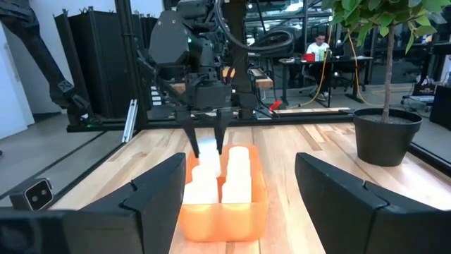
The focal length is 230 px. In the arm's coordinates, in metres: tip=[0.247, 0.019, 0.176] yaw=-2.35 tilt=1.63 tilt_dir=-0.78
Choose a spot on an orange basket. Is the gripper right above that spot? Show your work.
Orange basket: at (215, 222)
Going straight down, the gripper lands: below the image
Gap right in the image ≈ -0.035 m
Gap up in the image ≈ 0.137 m
Image right, in the arm's axes = (cos(yaw), sin(yaw)) = (cos(-2.35), sin(-2.35)) = (-0.703, -0.711)
Image up, in the arm's axes = (-sin(yaw), cos(yaw)) = (0.711, -0.703)
Move = gap right × image right + gap up × image up = -0.035 × (-0.703, -0.711) + 0.137 × (0.711, -0.703) = (0.122, -0.071) m
Target = tip + move = (0.247, 0.019) + (0.122, -0.071) = (0.369, -0.052) m
Distance to move = √(0.122² + (-0.071)²) = 0.141 m
Lined up (within 0.02 m)? 0.141 ≥ 0.02, so no
